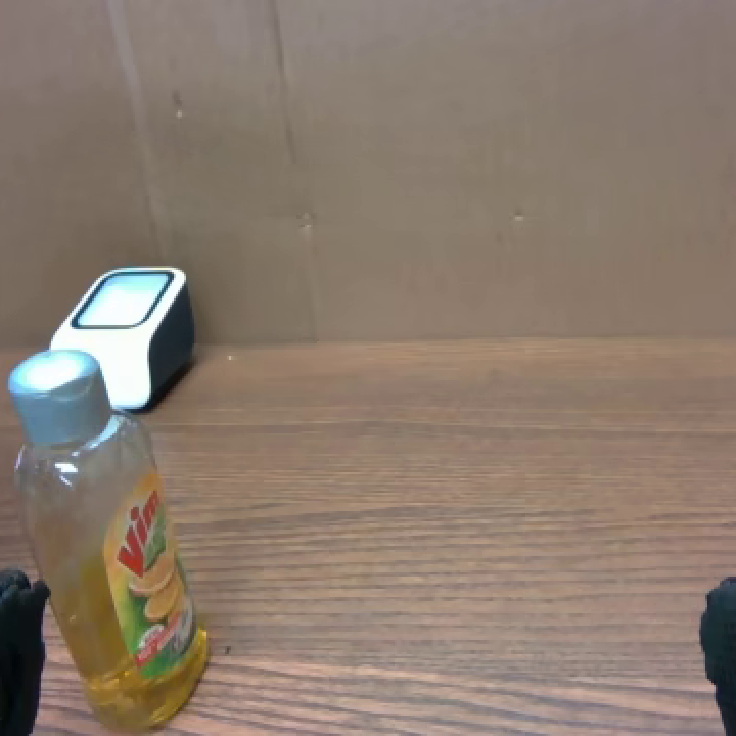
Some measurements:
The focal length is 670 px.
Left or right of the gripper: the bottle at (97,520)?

left

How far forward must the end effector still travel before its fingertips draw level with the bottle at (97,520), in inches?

5.1 inches

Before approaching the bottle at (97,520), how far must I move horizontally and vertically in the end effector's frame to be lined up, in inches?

4.3 inches left / 3.3 inches down

